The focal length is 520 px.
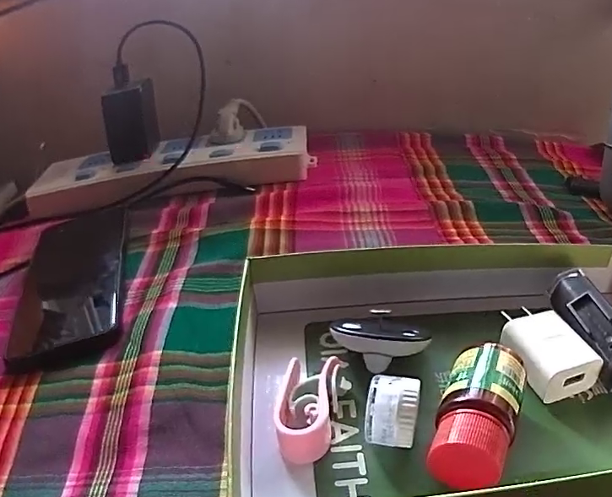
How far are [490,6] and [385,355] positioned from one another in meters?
0.404

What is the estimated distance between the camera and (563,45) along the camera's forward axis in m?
0.474

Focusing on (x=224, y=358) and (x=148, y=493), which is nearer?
(x=148, y=493)

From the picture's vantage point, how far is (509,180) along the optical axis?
42.9 cm

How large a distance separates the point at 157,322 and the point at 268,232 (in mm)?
104

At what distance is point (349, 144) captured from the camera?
50.4 centimetres

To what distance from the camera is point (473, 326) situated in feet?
0.841

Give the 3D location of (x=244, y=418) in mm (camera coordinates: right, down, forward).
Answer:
(-26, 65, 196)

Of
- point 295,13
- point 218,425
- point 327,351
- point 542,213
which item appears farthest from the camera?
point 295,13

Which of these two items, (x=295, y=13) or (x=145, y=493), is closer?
(x=145, y=493)

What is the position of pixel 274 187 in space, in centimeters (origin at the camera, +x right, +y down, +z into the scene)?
(-2.7, -5.0, 42.8)

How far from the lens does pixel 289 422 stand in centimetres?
19.9

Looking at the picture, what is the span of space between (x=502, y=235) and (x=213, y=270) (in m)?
0.194

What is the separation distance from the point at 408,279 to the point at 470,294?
0.037 meters

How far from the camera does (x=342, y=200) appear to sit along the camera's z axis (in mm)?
397

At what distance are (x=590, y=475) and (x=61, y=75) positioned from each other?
1.892 ft

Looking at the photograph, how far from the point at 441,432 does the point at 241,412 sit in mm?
76

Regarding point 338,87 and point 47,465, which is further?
point 338,87

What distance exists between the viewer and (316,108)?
52.6 centimetres

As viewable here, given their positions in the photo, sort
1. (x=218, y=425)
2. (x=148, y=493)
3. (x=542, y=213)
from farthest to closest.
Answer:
1. (x=542, y=213)
2. (x=218, y=425)
3. (x=148, y=493)

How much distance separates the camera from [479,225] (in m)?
0.357

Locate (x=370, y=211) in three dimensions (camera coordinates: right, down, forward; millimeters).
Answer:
(45, -27, 372)

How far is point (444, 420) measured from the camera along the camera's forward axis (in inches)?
6.85
